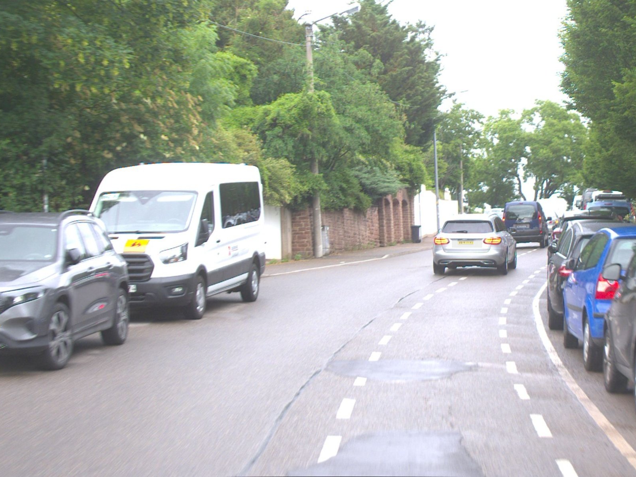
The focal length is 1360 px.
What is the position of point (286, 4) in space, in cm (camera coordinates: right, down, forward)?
(-123, -903, 5282)

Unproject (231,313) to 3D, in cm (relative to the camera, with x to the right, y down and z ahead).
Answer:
(-140, 121, 2203)

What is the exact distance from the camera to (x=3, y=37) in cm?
2385

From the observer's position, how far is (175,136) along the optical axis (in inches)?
1131

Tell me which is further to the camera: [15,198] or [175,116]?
[175,116]

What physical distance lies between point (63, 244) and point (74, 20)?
12990 mm

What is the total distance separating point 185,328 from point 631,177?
2470 inches

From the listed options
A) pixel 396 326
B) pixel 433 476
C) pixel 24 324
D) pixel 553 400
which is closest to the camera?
pixel 433 476

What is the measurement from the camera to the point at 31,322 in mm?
13675

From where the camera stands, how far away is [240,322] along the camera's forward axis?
20.4 m

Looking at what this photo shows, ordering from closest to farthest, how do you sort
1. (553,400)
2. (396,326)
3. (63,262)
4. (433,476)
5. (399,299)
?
(433,476)
(553,400)
(63,262)
(396,326)
(399,299)

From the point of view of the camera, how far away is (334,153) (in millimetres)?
49222

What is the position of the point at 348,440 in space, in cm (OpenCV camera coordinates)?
(22, 143, 974)

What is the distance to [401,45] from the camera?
78612 mm

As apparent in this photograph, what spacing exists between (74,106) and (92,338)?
16.3 meters

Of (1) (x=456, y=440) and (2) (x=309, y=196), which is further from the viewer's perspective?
(2) (x=309, y=196)

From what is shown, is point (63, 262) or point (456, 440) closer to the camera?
point (456, 440)

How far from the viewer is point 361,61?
64921 mm

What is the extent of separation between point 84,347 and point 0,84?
13466 mm

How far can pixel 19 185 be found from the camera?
26066 millimetres

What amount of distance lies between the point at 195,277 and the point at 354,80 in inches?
1339

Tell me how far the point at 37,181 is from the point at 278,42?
32.2 metres

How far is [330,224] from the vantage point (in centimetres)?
4963
